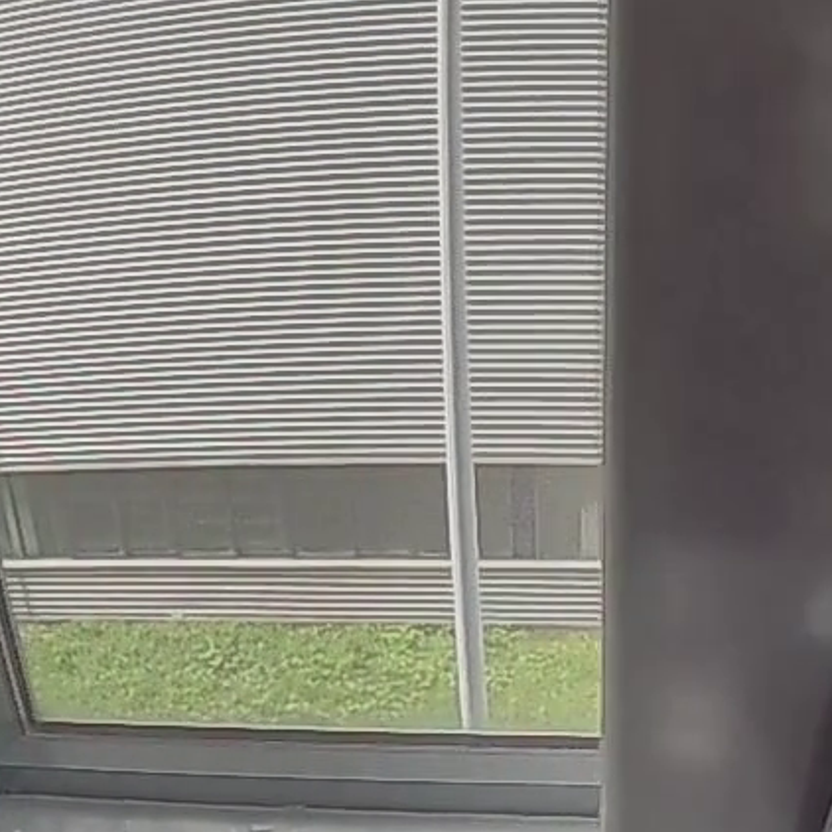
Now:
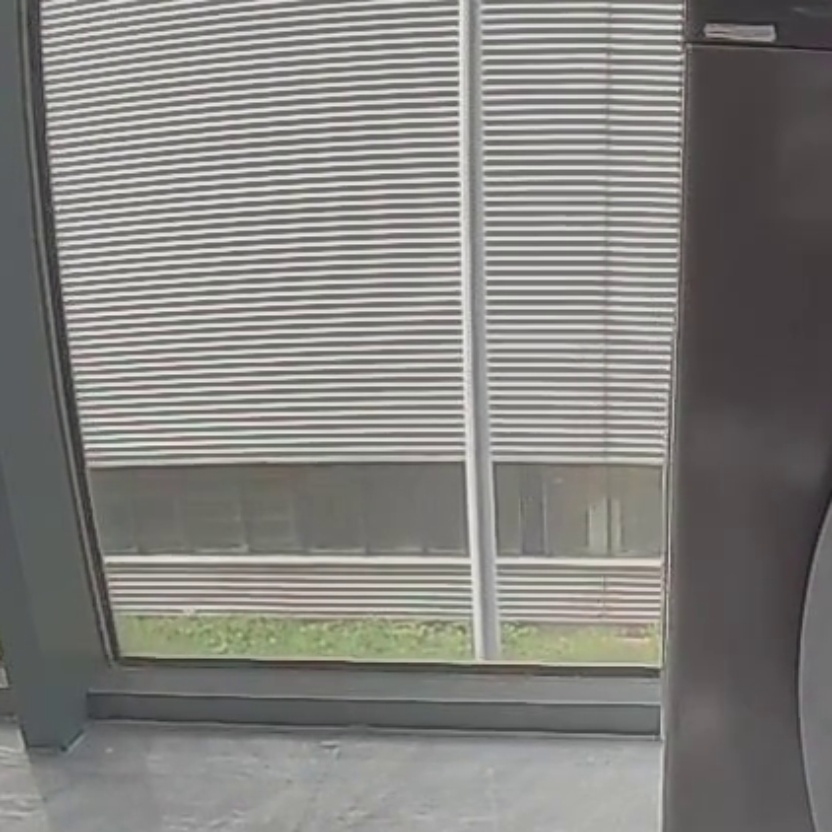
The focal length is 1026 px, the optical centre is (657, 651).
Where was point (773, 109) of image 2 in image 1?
[767, 17]
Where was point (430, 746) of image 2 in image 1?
[377, 830]
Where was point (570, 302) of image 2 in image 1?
[531, 321]
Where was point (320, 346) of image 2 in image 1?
[243, 374]
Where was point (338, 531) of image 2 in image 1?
[270, 585]
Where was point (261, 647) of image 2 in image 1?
[191, 713]
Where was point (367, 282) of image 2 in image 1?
[295, 300]
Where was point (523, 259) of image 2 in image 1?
[474, 271]
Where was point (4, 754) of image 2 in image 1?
out of view
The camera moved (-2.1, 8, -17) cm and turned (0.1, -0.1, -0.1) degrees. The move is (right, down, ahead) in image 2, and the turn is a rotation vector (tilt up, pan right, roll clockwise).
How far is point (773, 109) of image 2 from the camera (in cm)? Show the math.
Same point in image 1: (767, 17)
Lens distortion: too large to triangulate
Estimated depth ≈ 37.7 cm
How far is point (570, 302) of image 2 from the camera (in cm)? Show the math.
Same point in image 1: (531, 321)
Lens distortion: too large to triangulate
Estimated depth ≈ 114.7 cm
